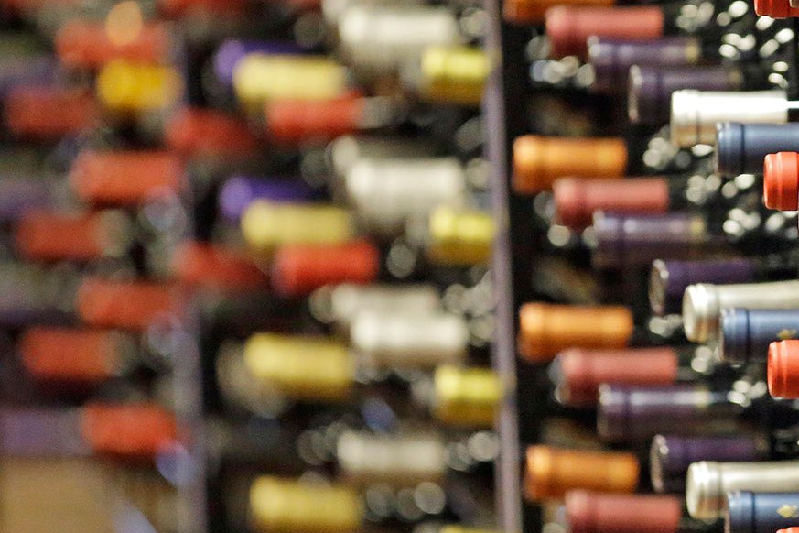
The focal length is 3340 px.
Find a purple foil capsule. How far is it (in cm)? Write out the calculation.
Location: (660, 410)
Edges: (598, 412), (733, 407)
Size in the image = √((733 - 598)² + (412 - 407)²) = 135 px
Actual size ≈ 5.6 cm
Distance from the camera = focal length · actual size / size in the image = 3340 · 5.6 / 135 = 138.5 cm
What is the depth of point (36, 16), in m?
2.37
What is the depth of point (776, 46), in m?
1.37
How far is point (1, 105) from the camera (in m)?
2.40
